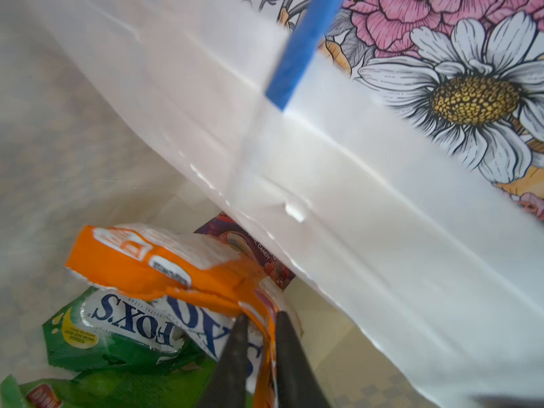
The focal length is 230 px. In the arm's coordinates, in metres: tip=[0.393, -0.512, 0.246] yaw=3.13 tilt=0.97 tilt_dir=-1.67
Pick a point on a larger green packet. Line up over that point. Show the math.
Larger green packet: pixel (108, 330)
Where the gripper would land: (260, 328)
Gap right in the image ≈ -0.110 m
Gap up in the image ≈ 0.001 m
Image right, in the arm's axes = (cos(yaw), sin(yaw)) = (cos(3.13), sin(3.13)) = (-1.000, 0.012)
Image up, in the arm's axes = (-sin(yaw), cos(yaw)) = (-0.012, -1.000)
Move = gap right · image right + gap up · image up = -0.110 · (-1.000, 0.012) + 0.001 · (-0.012, -1.000) = (0.110, -0.002) m
Target = tip + move = (0.393, -0.512) + (0.110, -0.002) = (0.503, -0.514) m
Distance to move = √(0.110² + (-0.002)²) = 0.110 m
Lined up already (within 0.02 m)? 0.110 ≥ 0.02, so no
